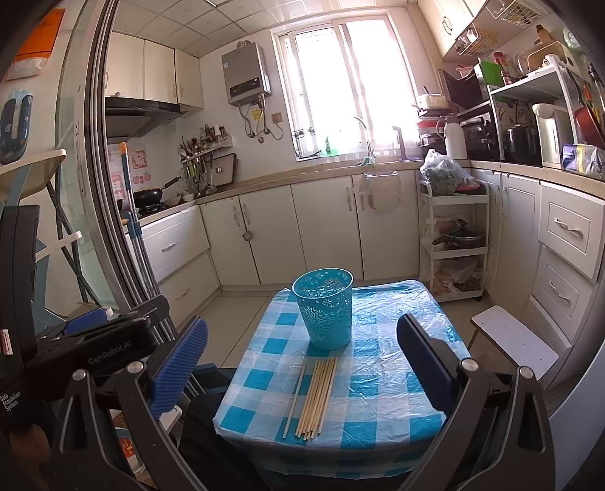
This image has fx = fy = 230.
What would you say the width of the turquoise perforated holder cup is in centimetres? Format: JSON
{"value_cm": 11.2}

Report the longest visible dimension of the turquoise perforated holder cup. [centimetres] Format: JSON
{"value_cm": 19.3}

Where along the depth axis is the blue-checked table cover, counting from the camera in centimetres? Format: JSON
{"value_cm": 29.3}

